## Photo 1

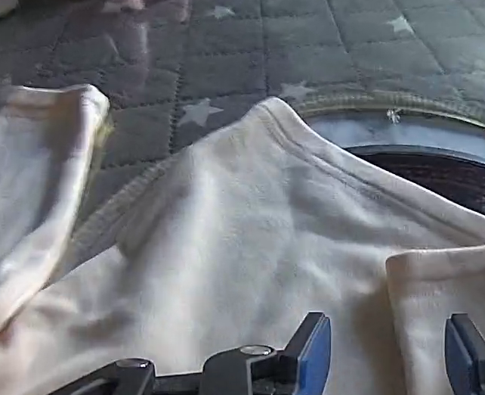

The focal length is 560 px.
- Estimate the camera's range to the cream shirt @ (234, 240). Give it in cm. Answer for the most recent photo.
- 24.8 centimetres.
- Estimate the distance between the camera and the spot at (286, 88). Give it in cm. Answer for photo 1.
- 33.6 centimetres.
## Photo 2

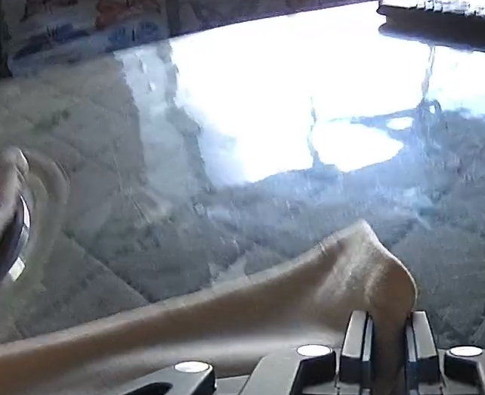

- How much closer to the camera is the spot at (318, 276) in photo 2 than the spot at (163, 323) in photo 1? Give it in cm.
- 4.3 centimetres.
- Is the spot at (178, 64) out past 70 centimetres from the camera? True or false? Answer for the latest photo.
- False.
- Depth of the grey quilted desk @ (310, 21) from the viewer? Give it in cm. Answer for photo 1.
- 40.1 centimetres.
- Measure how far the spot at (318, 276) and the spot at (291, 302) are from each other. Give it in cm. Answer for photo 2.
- 1.2 centimetres.
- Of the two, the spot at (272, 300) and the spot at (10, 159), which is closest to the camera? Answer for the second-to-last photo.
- The spot at (272, 300).
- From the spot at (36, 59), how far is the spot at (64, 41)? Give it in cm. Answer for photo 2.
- 9.9 centimetres.
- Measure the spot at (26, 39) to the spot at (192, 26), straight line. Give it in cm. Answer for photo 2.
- 54.9 centimetres.
